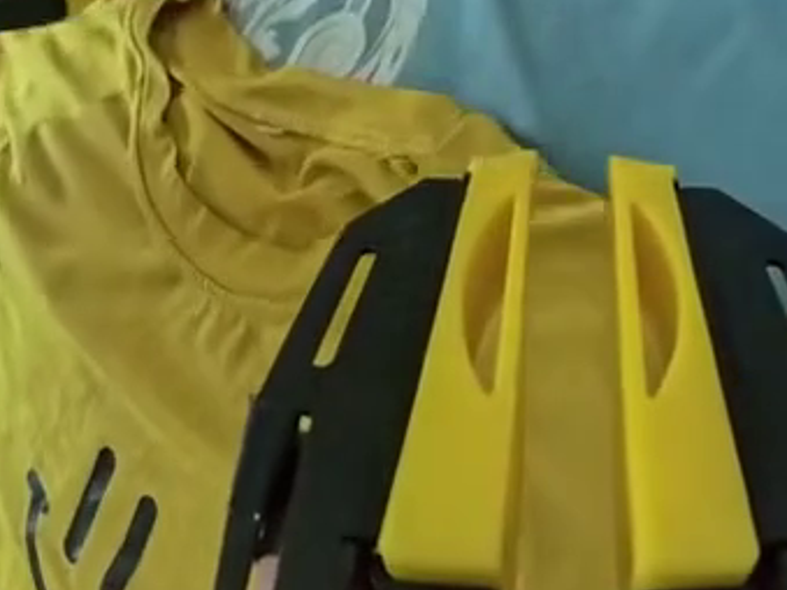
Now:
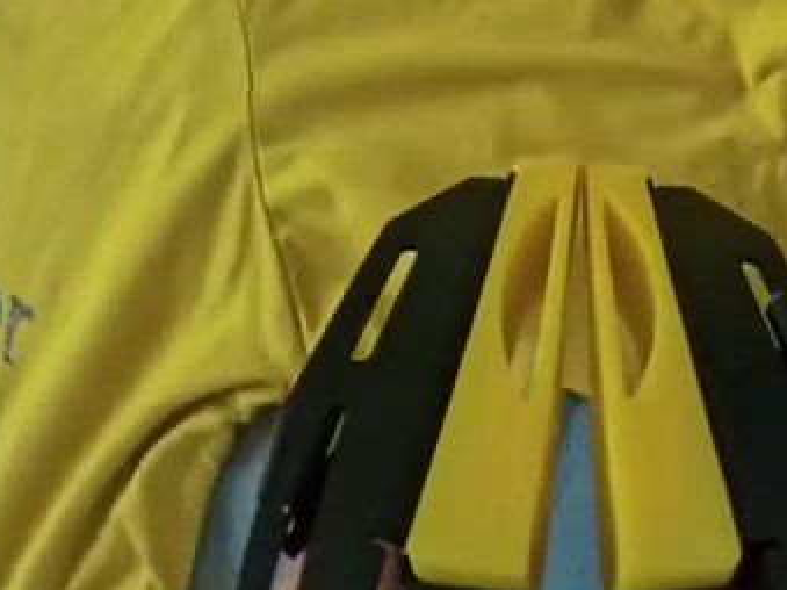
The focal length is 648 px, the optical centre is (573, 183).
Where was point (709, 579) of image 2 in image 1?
on the gripper
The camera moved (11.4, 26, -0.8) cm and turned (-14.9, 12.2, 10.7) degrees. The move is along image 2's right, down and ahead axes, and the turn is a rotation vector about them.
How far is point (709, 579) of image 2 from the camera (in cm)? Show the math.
In image 1: it moves with the camera, so can't triangulate
Estimated depth ≈ 5.8 cm
